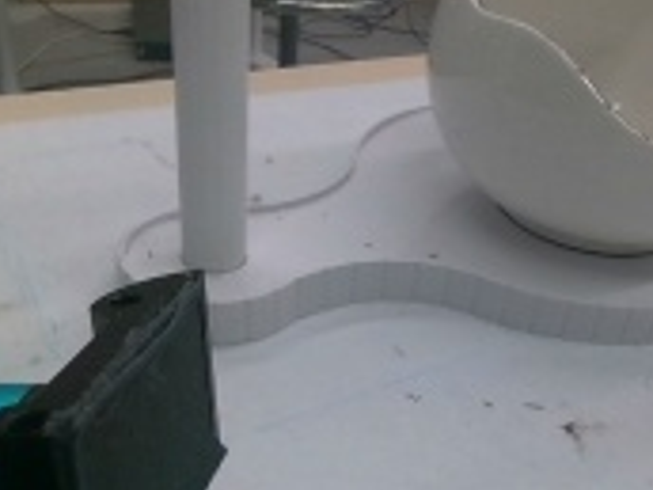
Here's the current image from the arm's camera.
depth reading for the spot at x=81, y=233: 11.9 inches
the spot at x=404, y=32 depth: 103.9 inches
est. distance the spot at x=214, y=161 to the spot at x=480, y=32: 3.5 inches
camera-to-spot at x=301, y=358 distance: 9.9 inches
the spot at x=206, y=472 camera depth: 4.0 inches
